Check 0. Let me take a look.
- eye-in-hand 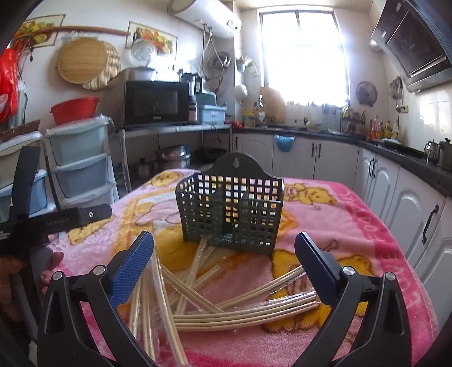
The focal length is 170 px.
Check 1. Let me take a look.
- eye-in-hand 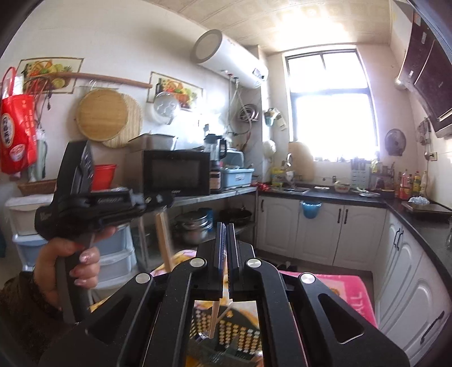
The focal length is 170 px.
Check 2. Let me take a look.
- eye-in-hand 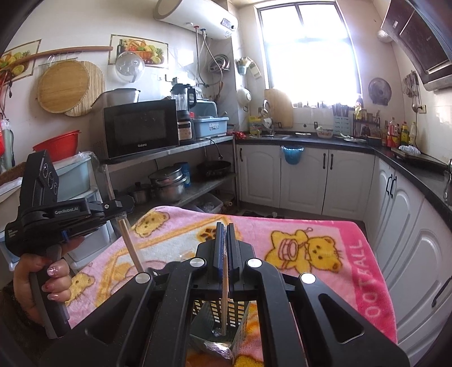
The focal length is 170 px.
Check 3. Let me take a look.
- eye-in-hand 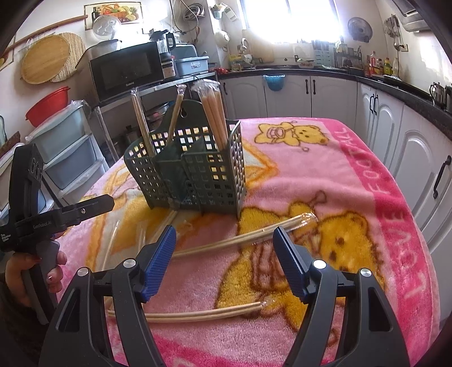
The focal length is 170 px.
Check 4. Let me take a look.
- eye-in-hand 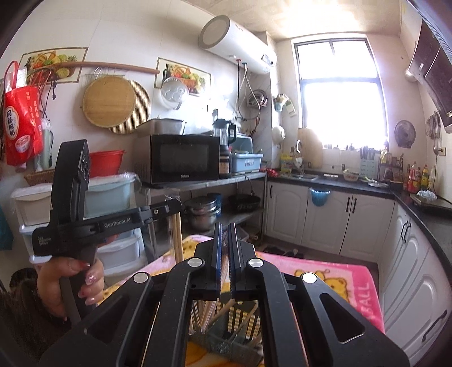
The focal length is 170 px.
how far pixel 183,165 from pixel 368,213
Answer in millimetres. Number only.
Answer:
1434
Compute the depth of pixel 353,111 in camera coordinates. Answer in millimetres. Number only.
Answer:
1465
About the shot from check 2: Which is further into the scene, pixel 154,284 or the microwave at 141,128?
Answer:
microwave at 141,128
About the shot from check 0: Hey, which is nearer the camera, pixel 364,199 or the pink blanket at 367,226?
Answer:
pink blanket at 367,226
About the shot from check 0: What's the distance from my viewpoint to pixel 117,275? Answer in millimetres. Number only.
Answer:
63
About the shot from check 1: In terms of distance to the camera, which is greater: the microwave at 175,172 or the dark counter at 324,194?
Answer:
dark counter
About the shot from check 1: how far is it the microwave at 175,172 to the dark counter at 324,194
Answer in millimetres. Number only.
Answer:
1277
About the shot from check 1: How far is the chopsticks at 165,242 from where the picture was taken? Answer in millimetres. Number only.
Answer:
203
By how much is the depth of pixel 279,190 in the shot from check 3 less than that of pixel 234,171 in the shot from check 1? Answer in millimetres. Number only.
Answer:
1187
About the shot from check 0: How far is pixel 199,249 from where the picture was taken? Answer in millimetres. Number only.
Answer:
272
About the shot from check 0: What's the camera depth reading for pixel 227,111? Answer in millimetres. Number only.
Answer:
1919
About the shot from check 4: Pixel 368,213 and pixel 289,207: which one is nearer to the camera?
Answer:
pixel 368,213
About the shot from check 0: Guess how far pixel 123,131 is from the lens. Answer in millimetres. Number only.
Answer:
720
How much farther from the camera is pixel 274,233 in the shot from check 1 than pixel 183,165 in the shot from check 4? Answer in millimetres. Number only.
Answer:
699
